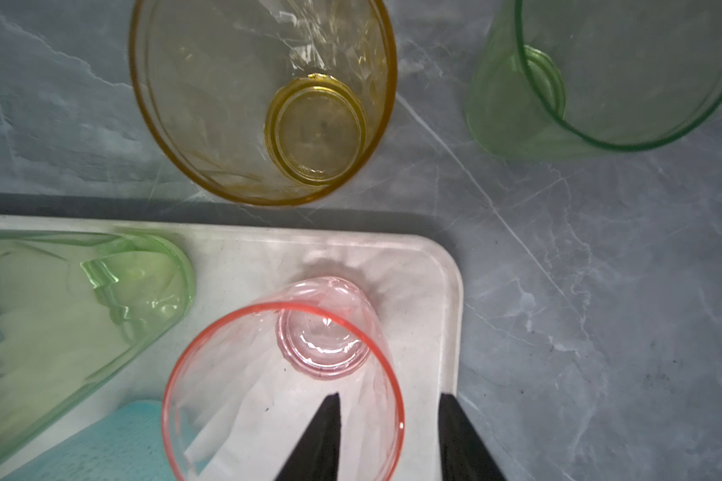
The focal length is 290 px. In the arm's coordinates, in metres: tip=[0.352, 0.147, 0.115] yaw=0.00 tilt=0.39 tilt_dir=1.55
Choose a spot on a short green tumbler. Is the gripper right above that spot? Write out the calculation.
Short green tumbler: at (564, 74)
Where the gripper would land: (382, 314)
Error right in the picture ≈ 0.115 m
Error up in the picture ≈ 0.145 m
Picture right, in the arm's axes = (cos(yaw), sin(yaw)) = (cos(0.00), sin(0.00)) = (1.000, 0.000)
Picture up, in the arm's axes = (-sin(yaw), cos(yaw)) = (0.000, 1.000)
Move = error right · picture right + error up · picture up = 0.115 · (1.000, 0.000) + 0.145 · (0.000, 1.000) = (0.115, 0.145) m
New position = tip + move = (0.352, 0.147) + (0.115, 0.145) = (0.467, 0.292) m
Distance to move = √(0.115² + 0.145²) = 0.185 m
Lined up (within 0.02 m)? 0.185 ≥ 0.02, so no
